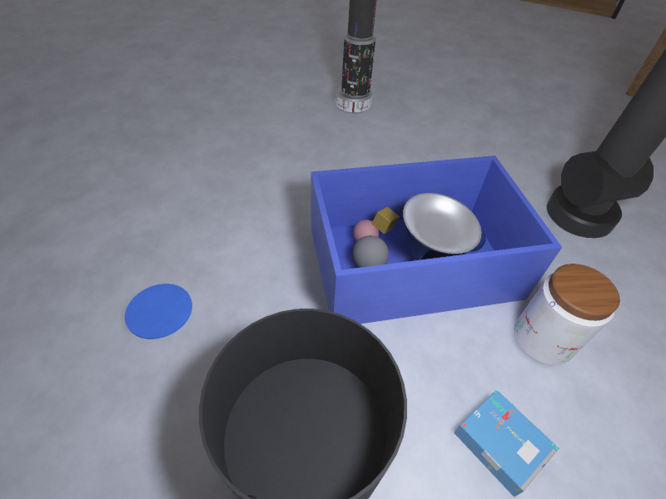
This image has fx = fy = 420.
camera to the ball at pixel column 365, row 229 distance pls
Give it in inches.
25.9in
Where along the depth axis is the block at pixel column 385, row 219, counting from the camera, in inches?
25.3in
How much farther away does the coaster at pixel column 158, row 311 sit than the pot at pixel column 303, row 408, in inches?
3.3in
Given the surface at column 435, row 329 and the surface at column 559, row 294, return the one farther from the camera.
the surface at column 435, row 329
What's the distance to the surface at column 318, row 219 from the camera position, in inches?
23.6in
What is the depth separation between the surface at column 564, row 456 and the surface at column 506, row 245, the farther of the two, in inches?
6.6in
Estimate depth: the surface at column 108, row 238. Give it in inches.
26.8in
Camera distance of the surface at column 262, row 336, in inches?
18.9in
